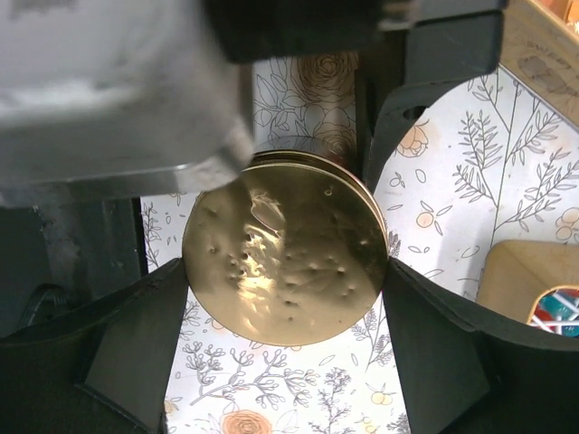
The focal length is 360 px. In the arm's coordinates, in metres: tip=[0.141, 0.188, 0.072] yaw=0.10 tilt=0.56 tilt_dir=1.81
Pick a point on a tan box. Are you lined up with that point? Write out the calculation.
Tan box: pixel (539, 54)
Going straight down, the gripper lands at: (286, 266)
Gap right in the picture ~ 0.099 m
Gap up in the picture ~ 0.084 m
Picture right, in the arm's axes = (cos(yaw), sin(yaw)) = (cos(0.10), sin(0.10)) = (0.995, 0.100)
Picture up, in the arm's axes = (-sin(yaw), cos(yaw)) = (-0.100, 0.995)
Move = gap right * picture right + gap up * picture up = 0.099 * (0.995, 0.100) + 0.084 * (-0.100, 0.995) = (0.090, 0.093) m
Target = tip + move = (0.141, 0.188) + (0.090, 0.093) = (0.231, 0.281) m
Distance to move = sqrt(0.090**2 + 0.093**2) = 0.129 m
Lined up (within 0.02 m)? 0.129 >= 0.02, so no
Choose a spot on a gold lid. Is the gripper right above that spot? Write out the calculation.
Gold lid: pixel (286, 250)
Going straight down, the gripper lands at: (286, 266)
Gap right in the picture ~ 0.000 m
Gap up in the picture ~ 0.010 m
Picture right, in the arm's axes = (cos(yaw), sin(yaw)) = (cos(0.10), sin(0.10)) = (0.995, 0.100)
Picture up, in the arm's axes = (-sin(yaw), cos(yaw)) = (-0.100, 0.995)
Move = gap right * picture right + gap up * picture up = 0.000 * (0.995, 0.100) + 0.010 * (-0.100, 0.995) = (-0.001, 0.010) m
Target = tip + move = (0.141, 0.188) + (-0.001, 0.010) = (0.140, 0.198) m
Distance to move = sqrt((-0.001)**2 + 0.010**2) = 0.010 m
Lined up (within 0.02 m)? 0.010 < 0.02, so yes
